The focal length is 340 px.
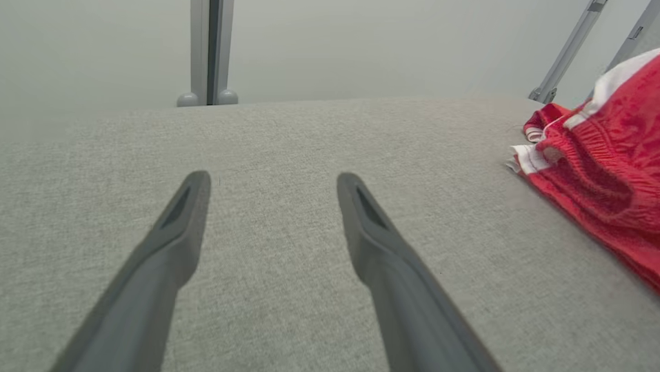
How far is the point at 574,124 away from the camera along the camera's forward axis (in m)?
0.289

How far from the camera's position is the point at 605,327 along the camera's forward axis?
20.2 centimetres

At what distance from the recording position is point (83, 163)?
8.22 inches

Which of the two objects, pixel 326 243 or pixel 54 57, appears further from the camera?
pixel 54 57

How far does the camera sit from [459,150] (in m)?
0.330

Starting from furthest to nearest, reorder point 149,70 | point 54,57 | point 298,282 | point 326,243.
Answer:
point 149,70, point 54,57, point 326,243, point 298,282

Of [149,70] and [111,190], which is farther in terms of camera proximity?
[149,70]

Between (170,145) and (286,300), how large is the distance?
0.512 ft

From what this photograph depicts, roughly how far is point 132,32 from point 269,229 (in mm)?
462

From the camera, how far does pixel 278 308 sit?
161mm

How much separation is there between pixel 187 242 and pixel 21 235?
0.150 meters

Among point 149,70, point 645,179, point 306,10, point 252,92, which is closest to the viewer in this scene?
point 645,179

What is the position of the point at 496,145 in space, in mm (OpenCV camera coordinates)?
(165, -41, 357)

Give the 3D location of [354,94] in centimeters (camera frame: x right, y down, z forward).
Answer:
(5.4, -20.9, 77.1)

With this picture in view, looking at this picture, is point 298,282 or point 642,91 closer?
point 298,282

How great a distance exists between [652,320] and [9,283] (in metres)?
0.342

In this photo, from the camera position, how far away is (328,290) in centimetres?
17.5

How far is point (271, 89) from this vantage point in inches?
26.16

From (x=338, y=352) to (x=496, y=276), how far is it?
10.9 cm

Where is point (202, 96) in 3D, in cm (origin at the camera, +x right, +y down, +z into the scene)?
(-24.0, -16.7, 60.0)

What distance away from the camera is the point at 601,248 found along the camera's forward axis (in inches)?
10.07

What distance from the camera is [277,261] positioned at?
7.13 inches

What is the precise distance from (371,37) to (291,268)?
0.635m
